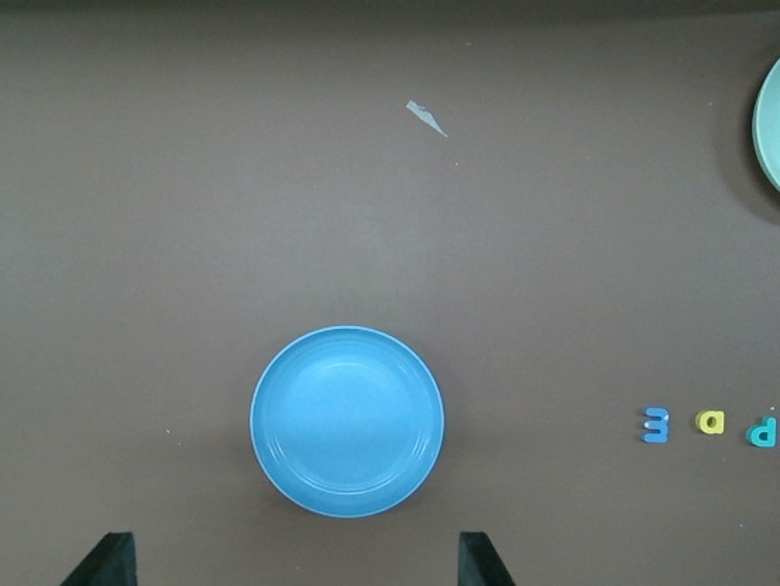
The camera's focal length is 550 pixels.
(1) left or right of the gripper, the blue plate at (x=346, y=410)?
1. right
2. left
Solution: 1. right
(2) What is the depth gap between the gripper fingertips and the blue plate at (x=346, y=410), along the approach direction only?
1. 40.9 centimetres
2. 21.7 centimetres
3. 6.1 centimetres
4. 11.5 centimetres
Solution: 1. 40.9 centimetres
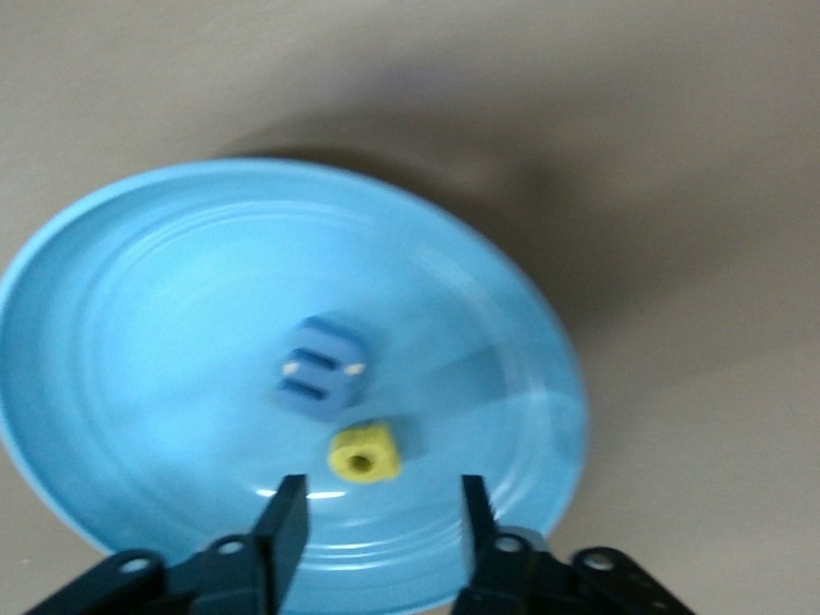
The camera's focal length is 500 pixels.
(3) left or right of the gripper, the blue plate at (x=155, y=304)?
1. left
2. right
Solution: 1. left
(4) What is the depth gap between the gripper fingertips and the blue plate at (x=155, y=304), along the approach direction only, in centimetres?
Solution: 0.8 centimetres.
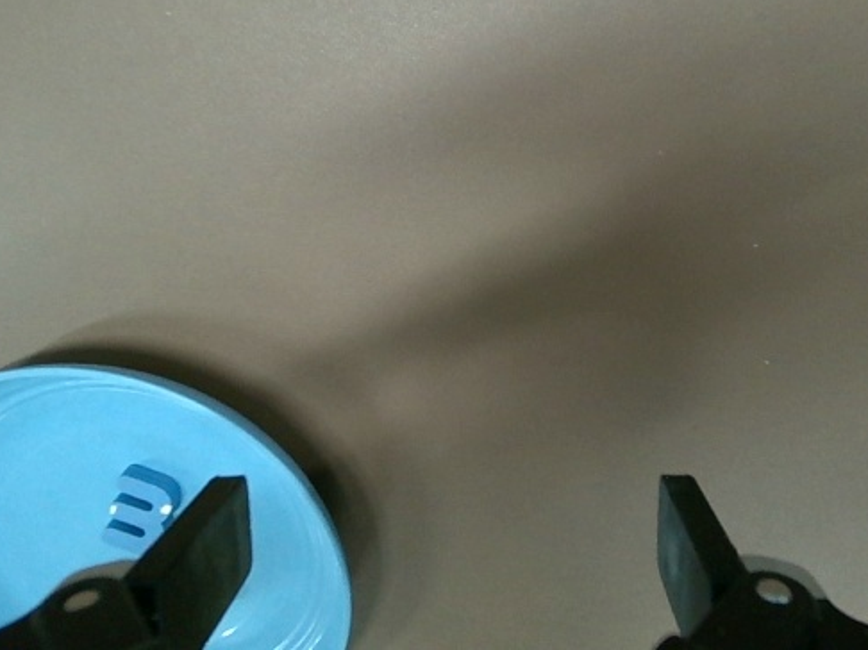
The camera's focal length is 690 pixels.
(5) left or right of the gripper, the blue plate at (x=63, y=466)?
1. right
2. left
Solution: 2. left
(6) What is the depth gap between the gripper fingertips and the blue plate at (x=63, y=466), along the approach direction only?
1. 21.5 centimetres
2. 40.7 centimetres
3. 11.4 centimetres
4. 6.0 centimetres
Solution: 3. 11.4 centimetres
